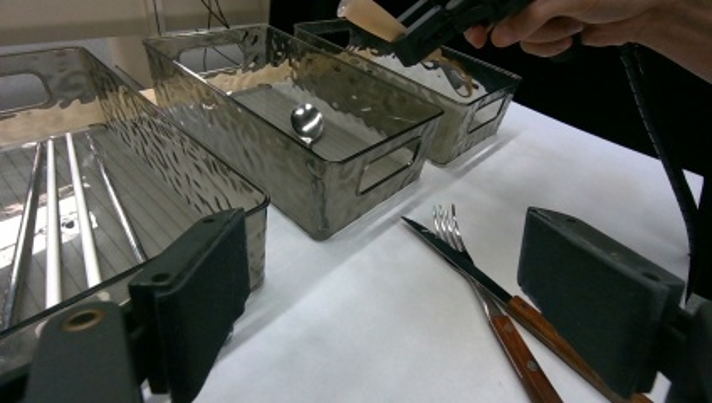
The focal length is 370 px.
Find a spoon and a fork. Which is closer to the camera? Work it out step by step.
Spoon: pixel (308, 120), depth ≈ 38.8 cm
Fork: pixel (529, 373), depth ≈ 22.0 cm
Compare the depths: 22.0 < 38.8
Answer: fork
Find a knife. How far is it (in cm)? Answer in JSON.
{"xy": [524, 314], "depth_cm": 25.3}
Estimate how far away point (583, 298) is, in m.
0.074
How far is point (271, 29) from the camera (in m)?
0.443
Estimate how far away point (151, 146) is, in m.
0.293
